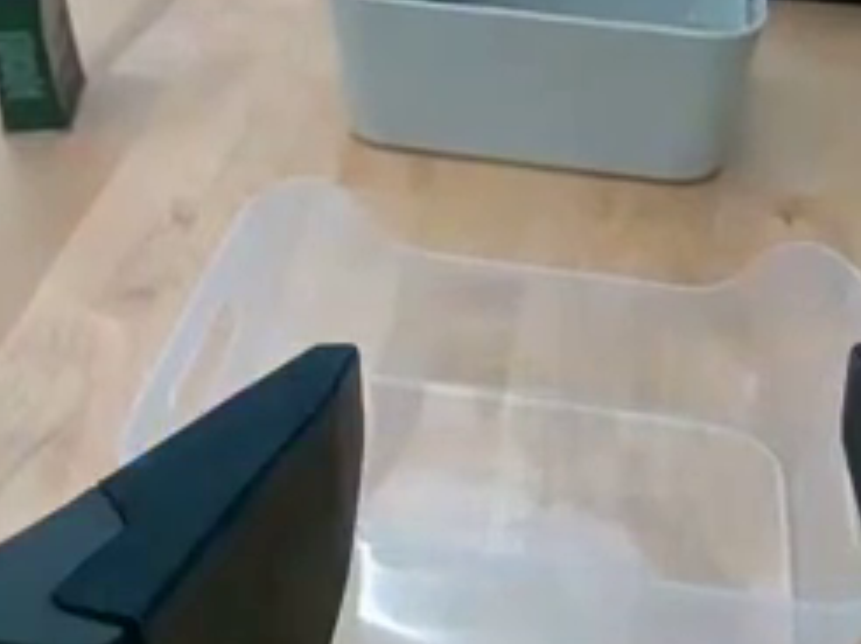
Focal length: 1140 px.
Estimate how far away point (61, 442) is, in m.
0.39
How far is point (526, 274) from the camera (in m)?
0.47
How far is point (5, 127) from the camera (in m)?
0.53
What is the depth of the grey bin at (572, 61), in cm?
48.5
